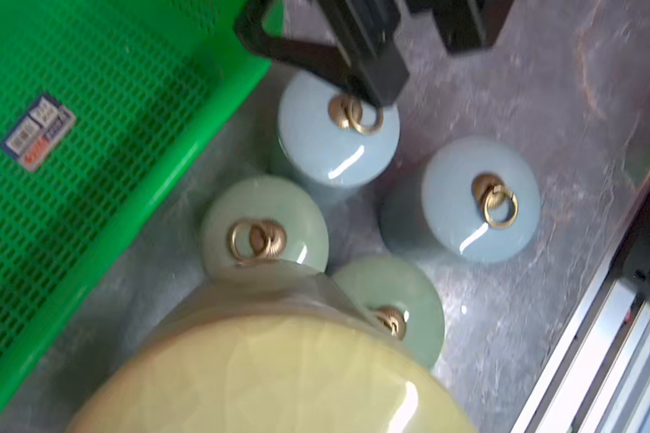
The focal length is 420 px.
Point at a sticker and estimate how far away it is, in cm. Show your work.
Pixel: (42, 127)
Edges: (15, 159), (61, 104)
Apparent size = sqrt((61 - 15)**2 + (159 - 104)**2) = 72 px
Physical size ~ 5.5 cm
Distance from the camera = focal length * physical size / apparent size = 420 * 5.5 / 72 = 32.1 cm
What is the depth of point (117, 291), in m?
0.325
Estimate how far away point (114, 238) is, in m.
0.233
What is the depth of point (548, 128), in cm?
37.2
